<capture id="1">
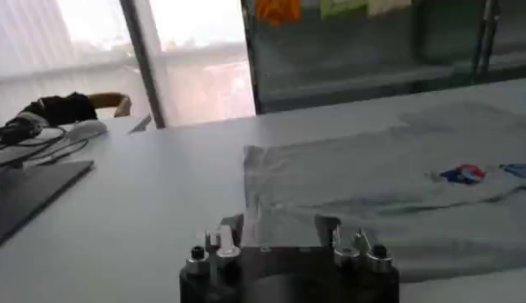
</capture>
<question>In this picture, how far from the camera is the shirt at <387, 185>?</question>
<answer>That's 369 millimetres.</answer>
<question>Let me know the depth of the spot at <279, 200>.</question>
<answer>Maybe 370 millimetres.</answer>
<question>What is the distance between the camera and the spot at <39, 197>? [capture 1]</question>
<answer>Approximately 442 millimetres.</answer>
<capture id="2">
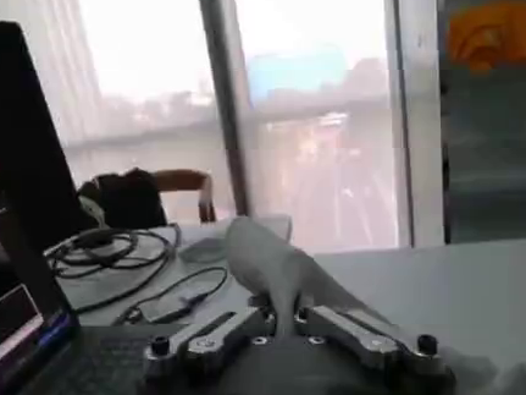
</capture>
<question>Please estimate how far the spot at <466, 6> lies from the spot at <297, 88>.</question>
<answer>Straight line: 660 millimetres.</answer>
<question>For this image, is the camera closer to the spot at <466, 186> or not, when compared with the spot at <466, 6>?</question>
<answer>yes</answer>
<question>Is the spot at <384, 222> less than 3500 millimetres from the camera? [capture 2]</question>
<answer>yes</answer>
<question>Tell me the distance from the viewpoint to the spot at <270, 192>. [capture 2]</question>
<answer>It's about 1844 millimetres away.</answer>
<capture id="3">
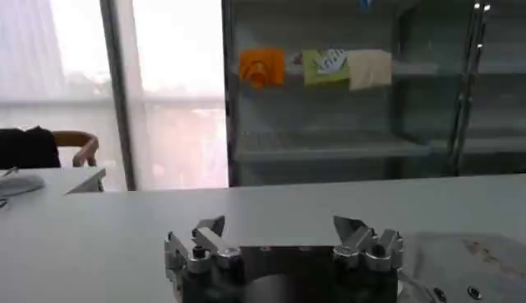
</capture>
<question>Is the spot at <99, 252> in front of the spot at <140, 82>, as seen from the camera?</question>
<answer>yes</answer>
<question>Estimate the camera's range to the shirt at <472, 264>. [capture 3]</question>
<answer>About 365 millimetres.</answer>
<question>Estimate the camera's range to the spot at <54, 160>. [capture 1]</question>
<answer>It's 618 millimetres away.</answer>
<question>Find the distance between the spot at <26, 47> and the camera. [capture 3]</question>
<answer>The camera is 1604 millimetres from the spot at <26, 47>.</answer>
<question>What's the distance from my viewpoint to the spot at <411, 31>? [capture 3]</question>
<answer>Depth: 1368 millimetres.</answer>
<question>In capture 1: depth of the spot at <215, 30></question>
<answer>It's roughly 1698 millimetres from the lens.</answer>
